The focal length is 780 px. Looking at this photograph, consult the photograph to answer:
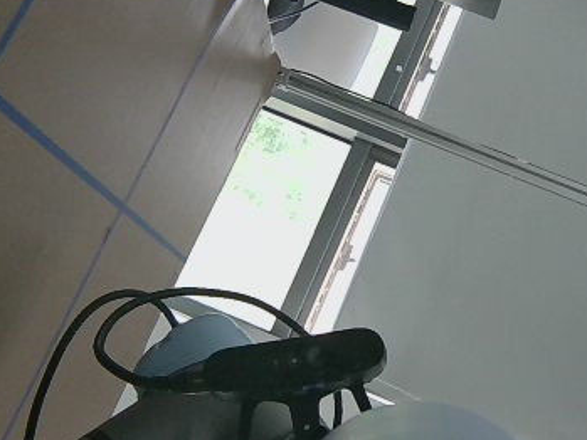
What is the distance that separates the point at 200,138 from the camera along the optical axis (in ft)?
3.978

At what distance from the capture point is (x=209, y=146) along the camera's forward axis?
126.9 cm

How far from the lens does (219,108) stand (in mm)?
1230

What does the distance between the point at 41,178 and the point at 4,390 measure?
0.277 m

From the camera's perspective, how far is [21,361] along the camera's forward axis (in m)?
0.931

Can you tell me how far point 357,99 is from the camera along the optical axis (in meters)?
1.413

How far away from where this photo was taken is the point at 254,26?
123.4cm

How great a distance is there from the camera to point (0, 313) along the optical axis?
2.753 ft

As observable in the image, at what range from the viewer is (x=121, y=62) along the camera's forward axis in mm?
859

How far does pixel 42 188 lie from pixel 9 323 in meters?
0.159

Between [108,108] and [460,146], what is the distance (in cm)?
71.8

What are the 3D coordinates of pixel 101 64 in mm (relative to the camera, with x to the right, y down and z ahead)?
(-194, -159, 816)

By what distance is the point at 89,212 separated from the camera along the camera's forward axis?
3.090 ft

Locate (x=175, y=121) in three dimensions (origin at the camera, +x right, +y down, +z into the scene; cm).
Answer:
(-15.9, -13.4, 108.2)

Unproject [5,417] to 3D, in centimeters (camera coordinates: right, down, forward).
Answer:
(-33.5, 23.1, 95.6)
